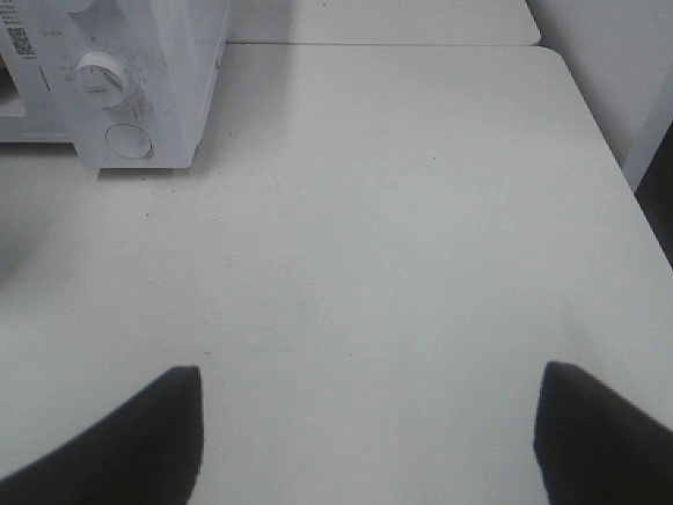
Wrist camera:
Operator: Would you be wrong to say the microwave at pixel (x=111, y=78) is in neither the centre nor the left of the picture?
Robot: Yes.
Operator: Is the round button at pixel (x=127, y=139)'s pixel x-coordinate less than half the image width?
Robot: Yes.
Operator: Is the horizontal gap from the microwave at pixel (x=111, y=78) to the left edge bigger than half the image width?
Robot: No.
